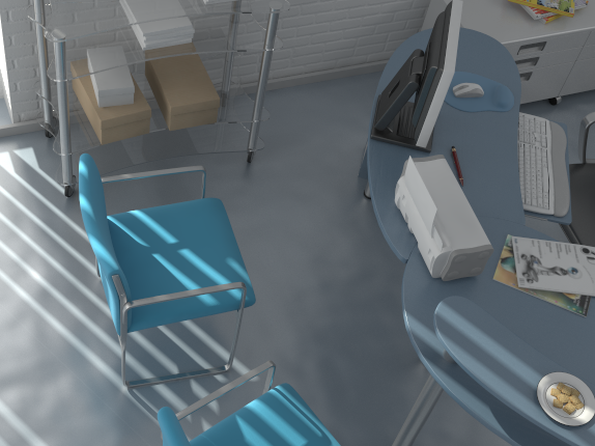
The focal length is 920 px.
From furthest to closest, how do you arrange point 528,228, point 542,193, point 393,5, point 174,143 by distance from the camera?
point 393,5 > point 174,143 > point 542,193 > point 528,228

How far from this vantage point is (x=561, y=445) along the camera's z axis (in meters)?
2.52

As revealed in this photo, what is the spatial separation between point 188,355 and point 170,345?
8cm

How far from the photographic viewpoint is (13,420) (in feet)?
10.2

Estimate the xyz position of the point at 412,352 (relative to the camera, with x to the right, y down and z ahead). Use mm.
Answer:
(442, 499, 3545)

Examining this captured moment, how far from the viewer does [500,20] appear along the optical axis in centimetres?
416

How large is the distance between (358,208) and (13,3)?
1612 mm

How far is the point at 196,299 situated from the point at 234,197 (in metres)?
0.92

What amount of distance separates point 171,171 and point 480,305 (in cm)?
116

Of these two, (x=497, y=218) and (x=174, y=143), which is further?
(x=174, y=143)

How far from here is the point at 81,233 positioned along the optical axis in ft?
12.0

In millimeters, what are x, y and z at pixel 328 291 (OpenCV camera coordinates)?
(121, 276, 3664)

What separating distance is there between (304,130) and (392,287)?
3.00ft

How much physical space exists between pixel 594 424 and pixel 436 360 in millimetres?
458

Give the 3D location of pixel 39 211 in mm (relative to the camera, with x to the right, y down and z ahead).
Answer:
(-1041, -48, 3694)

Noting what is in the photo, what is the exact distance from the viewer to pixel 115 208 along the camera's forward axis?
376cm

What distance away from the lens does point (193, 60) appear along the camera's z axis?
377 centimetres

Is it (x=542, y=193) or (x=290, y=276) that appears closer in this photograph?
(x=542, y=193)

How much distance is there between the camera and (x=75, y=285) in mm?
3494

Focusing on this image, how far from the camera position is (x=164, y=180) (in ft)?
12.8

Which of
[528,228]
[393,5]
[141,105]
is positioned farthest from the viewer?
[393,5]

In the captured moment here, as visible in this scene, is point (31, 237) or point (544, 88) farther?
point (544, 88)

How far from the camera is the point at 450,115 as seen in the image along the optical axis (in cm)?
330
